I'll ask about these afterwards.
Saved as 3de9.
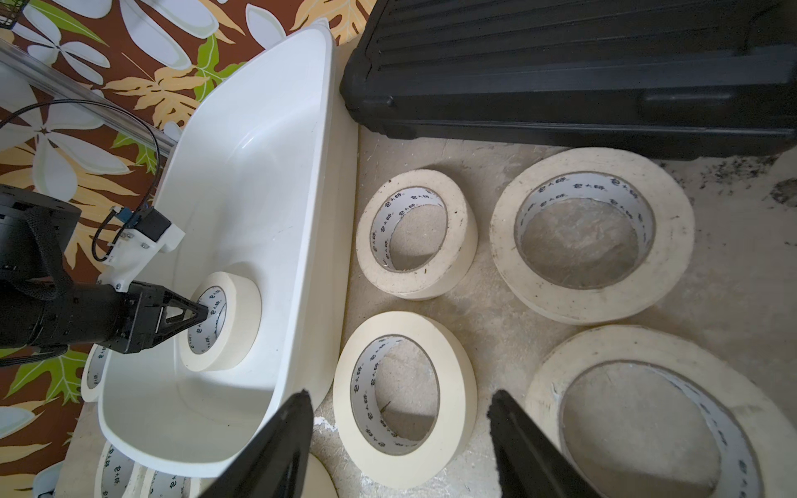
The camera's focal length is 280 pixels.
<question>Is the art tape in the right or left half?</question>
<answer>Left.</answer>
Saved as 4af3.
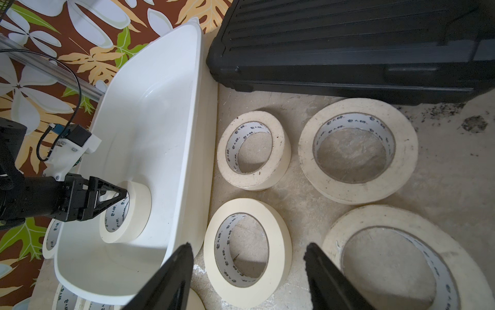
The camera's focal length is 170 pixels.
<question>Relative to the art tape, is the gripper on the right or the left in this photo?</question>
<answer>Left.</answer>
